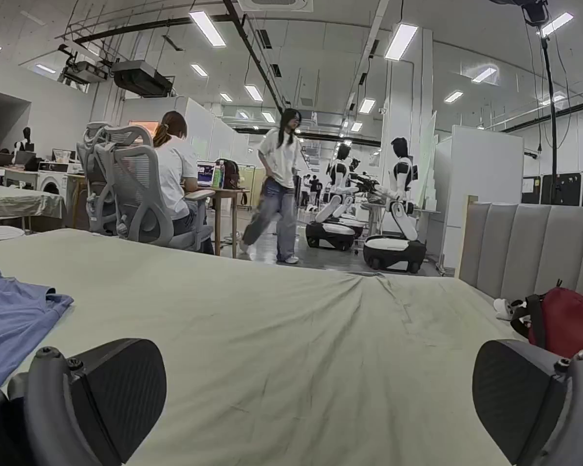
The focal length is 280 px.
Say the depth of pixel <127, 9>. Give it in metres.
=> 4.59 metres.
Say the depth of pixel <331, 208>. Give it in metres.
=> 3.95 metres.
Say the depth of pixel <324, 342>. Give it in metres.
=> 0.56 metres.
Say the depth of pixel <215, 33>. Give it in metres.
=> 3.82 metres.
Say the depth of pixel <213, 415>. Give it in metres.
=> 0.33 metres.
Say the depth of pixel <356, 201>. Give it in metres.
=> 4.24 metres.
In this image, is pixel <312, 254> over 7 metres away from the camera? (yes/no)
=> No.
